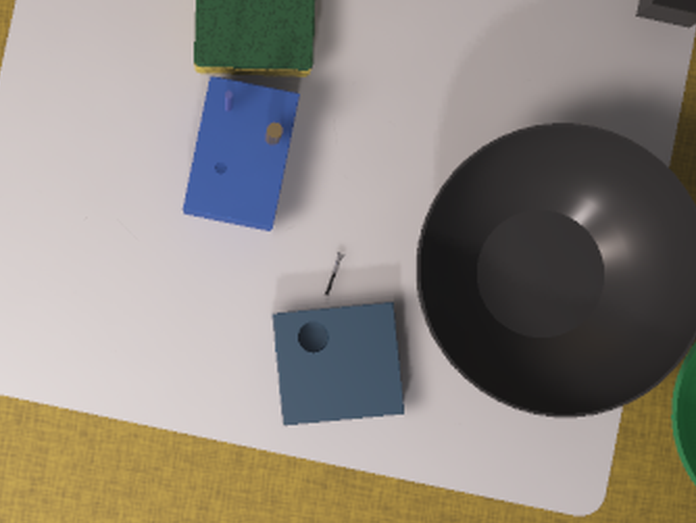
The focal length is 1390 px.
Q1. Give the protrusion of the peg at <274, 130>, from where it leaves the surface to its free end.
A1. 1.2 inches

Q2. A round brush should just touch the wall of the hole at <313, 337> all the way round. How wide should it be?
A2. 0.7 inches

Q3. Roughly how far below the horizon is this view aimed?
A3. 84°

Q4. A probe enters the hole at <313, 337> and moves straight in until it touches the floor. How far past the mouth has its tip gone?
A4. 0.5 inches

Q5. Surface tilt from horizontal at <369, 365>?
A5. 0°

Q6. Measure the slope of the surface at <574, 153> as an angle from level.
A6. 54°

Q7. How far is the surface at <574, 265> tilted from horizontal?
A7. 0°

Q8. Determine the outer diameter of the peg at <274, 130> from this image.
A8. 0.3 inches

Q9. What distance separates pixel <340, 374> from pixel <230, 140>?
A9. 5.8 inches

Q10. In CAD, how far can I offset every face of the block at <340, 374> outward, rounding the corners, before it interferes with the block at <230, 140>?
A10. 1.9 inches

